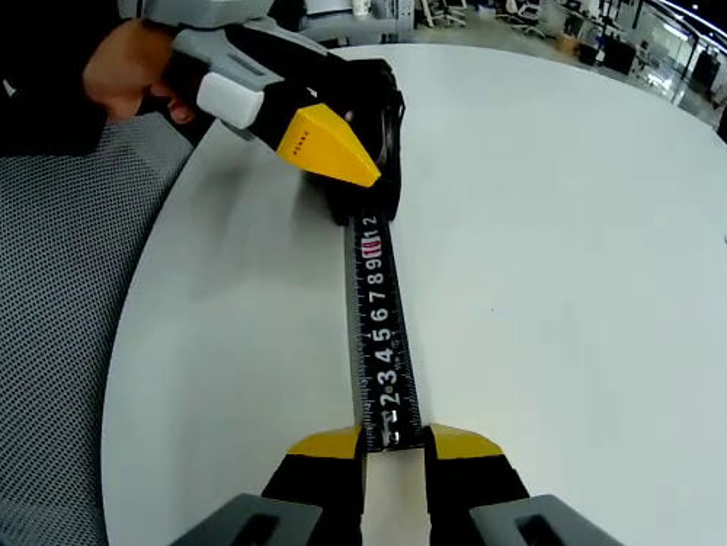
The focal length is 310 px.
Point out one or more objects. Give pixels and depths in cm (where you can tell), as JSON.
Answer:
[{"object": "black tape measure case", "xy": [371, 115], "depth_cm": 14.6}, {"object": "grey mesh chair", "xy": [32, 331]}]

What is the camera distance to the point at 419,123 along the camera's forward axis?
257 millimetres

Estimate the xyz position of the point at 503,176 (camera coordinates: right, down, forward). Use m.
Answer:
(0.106, -0.074, 0.211)

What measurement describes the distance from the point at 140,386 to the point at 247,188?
162 millimetres

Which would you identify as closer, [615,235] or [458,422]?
[458,422]

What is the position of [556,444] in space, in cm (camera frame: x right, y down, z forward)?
(9.2, 8.3, 11.1)

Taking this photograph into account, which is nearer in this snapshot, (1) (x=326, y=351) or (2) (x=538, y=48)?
(1) (x=326, y=351)

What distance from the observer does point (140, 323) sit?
0.165 meters

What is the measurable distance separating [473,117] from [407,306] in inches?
8.51

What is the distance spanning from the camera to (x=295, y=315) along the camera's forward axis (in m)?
0.161

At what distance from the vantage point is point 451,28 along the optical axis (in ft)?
9.227

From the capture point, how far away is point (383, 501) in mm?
108

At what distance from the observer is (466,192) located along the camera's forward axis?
20.2cm

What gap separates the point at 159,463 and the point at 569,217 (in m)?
0.307

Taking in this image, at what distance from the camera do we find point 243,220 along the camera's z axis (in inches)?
8.02

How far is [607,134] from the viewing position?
0.256 meters

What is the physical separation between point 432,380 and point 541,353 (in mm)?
61

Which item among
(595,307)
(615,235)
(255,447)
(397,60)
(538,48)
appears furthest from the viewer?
(538,48)
